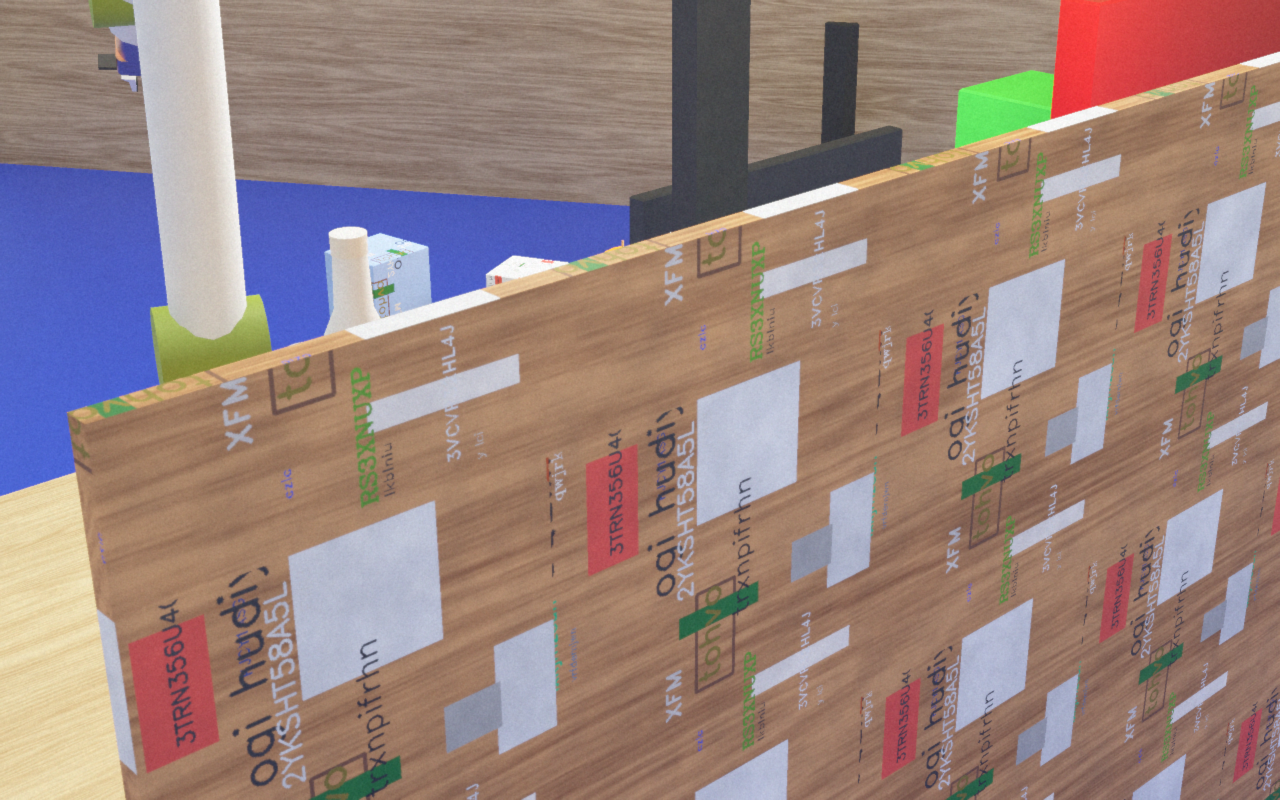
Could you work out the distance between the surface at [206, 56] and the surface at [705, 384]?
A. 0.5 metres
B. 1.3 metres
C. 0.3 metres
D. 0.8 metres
A
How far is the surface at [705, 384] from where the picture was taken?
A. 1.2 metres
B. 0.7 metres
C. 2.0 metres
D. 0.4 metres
A
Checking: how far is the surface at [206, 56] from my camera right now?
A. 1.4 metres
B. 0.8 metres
A
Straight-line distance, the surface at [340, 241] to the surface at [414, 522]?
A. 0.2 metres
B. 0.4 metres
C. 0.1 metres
B
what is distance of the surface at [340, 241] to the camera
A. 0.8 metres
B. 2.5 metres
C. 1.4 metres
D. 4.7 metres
C
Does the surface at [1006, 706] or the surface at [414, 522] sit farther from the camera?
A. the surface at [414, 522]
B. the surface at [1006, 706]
B
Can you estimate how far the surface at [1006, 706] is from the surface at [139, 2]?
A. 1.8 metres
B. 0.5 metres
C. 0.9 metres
C
